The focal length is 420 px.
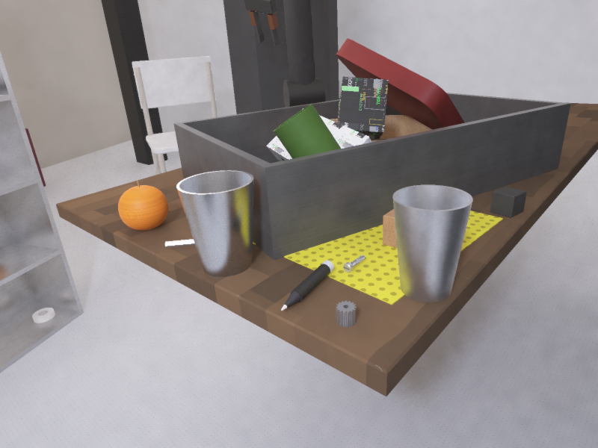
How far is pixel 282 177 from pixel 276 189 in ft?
0.050

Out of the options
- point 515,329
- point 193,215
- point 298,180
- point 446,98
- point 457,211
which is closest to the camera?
point 457,211

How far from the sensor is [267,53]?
71.34 inches

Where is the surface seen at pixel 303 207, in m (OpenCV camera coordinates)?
(0.006, -0.021, 0.522)

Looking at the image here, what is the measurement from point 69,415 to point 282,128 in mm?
1061

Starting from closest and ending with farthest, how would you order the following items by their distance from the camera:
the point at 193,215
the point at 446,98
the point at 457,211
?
the point at 457,211, the point at 193,215, the point at 446,98

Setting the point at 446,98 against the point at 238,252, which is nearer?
the point at 238,252

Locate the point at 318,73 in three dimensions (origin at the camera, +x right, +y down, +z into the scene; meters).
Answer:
(0.099, -0.749, 2.085)

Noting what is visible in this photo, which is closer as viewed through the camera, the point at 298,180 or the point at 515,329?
the point at 298,180

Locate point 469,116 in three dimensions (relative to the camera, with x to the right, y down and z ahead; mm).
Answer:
(370, -235, 913)

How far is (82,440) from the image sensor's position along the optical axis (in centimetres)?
106.6

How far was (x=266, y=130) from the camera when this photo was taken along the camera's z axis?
2.905 ft

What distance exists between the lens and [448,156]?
24.57 inches

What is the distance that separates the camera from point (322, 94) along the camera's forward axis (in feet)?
3.420

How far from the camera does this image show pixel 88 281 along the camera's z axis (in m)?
1.816

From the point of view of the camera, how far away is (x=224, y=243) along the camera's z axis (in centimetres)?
47.3

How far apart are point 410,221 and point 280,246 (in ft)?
0.618

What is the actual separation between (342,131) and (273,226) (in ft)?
0.782

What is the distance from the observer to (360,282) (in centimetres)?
46.3

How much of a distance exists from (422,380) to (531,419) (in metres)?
0.272

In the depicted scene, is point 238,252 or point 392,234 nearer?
point 238,252

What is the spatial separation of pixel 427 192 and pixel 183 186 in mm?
274

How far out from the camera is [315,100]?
1045mm
